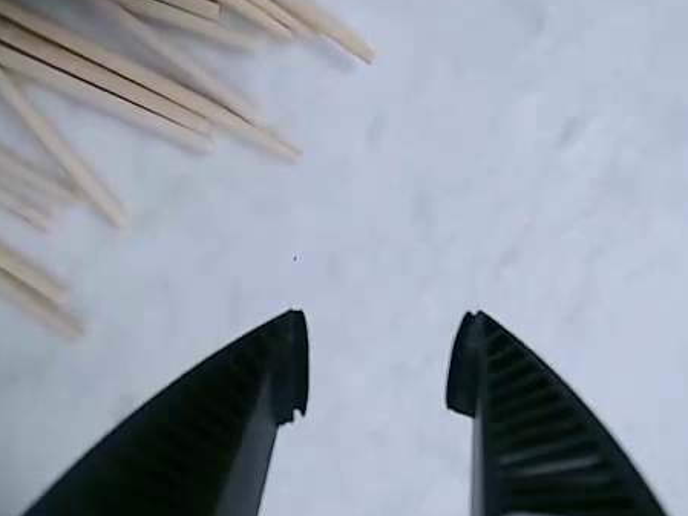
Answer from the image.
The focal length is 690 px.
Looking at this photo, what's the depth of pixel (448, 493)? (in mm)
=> ~263 mm
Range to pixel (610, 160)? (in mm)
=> ~247 mm
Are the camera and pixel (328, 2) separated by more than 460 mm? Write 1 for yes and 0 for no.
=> 0
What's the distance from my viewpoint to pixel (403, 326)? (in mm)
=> ~248 mm
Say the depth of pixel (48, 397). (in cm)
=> ~23.4 cm
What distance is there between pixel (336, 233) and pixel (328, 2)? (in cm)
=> ~7.6 cm
